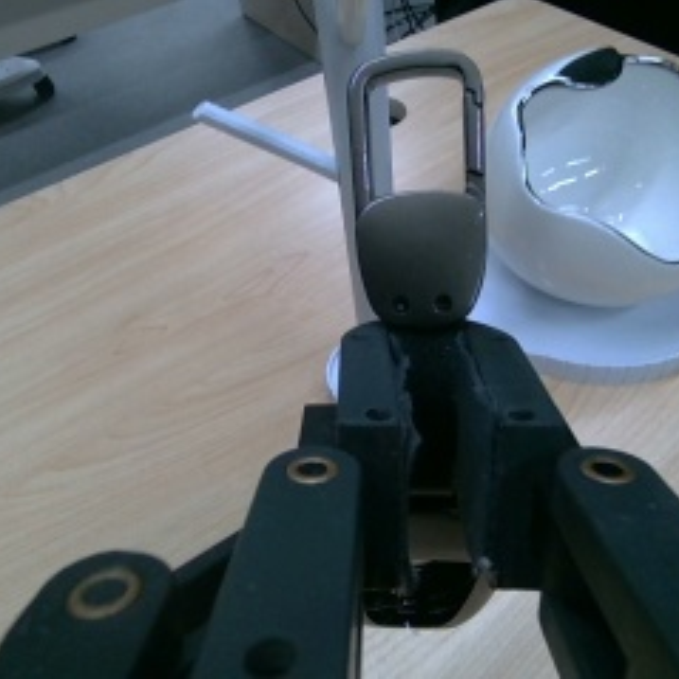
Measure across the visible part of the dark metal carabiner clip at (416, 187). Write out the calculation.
Physical size ≈ 5.0 cm
Edge pixels: (413, 52), (421, 327)
Size in pixels = √((421 − 413)² + (327 − 52)²) = 275 px
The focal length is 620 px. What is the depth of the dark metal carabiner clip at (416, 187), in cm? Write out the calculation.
Distance = focal length × physical size ÷ size in pixels = 620 × 5.0 ÷ 275 = 11.3 cm
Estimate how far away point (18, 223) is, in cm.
43.3
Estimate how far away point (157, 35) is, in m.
1.941
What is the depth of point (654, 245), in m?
0.347
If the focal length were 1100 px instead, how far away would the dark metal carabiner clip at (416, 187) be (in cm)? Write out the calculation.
Distance = focal length × physical size ÷ size in pixels = 1100 × 5.0 ÷ 275 = 20.0 cm
